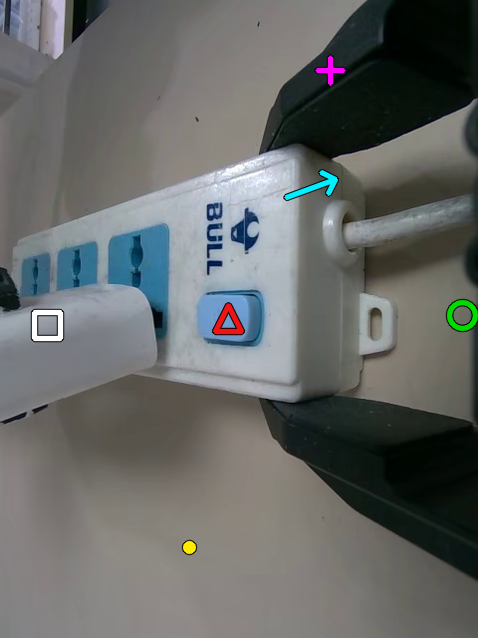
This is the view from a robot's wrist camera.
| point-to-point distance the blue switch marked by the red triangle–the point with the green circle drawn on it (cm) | 5.4 |
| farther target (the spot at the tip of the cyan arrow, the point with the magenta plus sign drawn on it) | spot at the tip of the cyan arrow |
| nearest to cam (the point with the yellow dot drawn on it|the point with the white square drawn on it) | point with the white square drawn on it |
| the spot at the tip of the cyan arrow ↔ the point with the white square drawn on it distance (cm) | 7.4 |
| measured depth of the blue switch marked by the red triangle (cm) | 9.1 |
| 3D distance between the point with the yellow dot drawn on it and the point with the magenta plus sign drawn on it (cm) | 15.3 |
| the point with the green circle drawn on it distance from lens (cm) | 8.9 |
